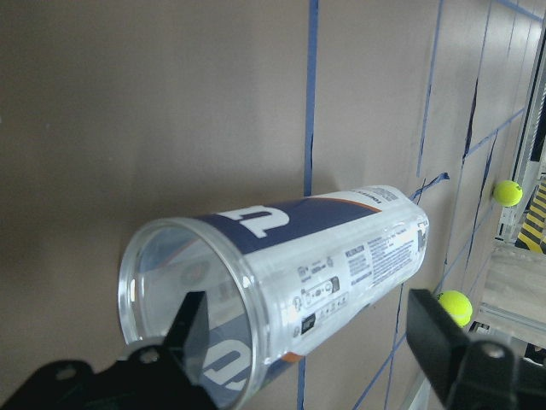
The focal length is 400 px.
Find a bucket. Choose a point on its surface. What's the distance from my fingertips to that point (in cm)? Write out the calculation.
Where the fingertips would meet: at (308, 300), depth ~ 15.9 cm
Bucket: at (341, 265), depth ~ 17.9 cm
Forward = object depth - fingertip depth = 17.9 - 15.9 = 2.0 cm
Right of the fingertips ~ 1.6 cm
Down from the fingertips ~ -1.1 cm
Distance = sqrt(forward**2 + right**2 + down**2) = sqrt(2.0**2 + 1.6**2 + (-1.1)**2) = 2.8 cm
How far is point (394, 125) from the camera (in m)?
0.384
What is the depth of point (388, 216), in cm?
23.9
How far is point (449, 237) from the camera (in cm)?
71.6
